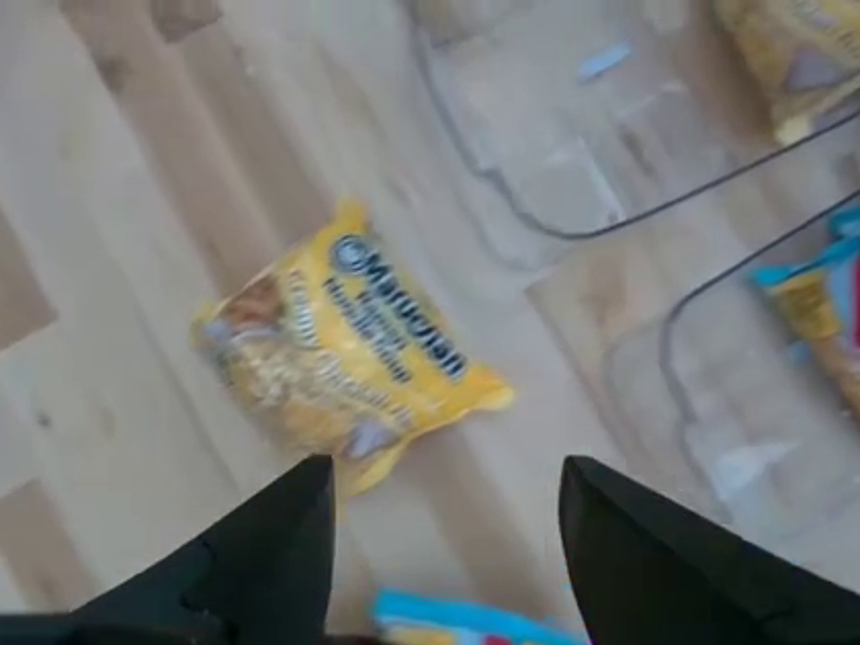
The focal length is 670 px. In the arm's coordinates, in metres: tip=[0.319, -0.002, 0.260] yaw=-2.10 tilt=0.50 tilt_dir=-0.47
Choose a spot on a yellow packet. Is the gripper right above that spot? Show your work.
Yellow packet: at (342, 361)
Spot straight below the gripper: (421, 472)
Error right in the picture ≈ -0.042 m
Error up in the picture ≈ 0.058 m
Picture right, in the arm's axes = (cos(yaw), sin(yaw)) = (cos(-2.10), sin(-2.10)) = (-0.505, -0.863)
Picture up, in the arm's axes = (-sin(yaw), cos(yaw)) = (0.863, -0.505)
Move = error right × picture right + error up × picture up = -0.042 × (-0.505, -0.863) + 0.058 × (0.863, -0.505) = (0.071, 0.007) m
New position = tip + move = (0.319, -0.002) + (0.071, 0.007) = (0.390, 0.005) m
Distance to move = √(0.071² + 0.007²) = 0.071 m
Lined up (within 0.02 m)? 0.071 ≥ 0.02, so no
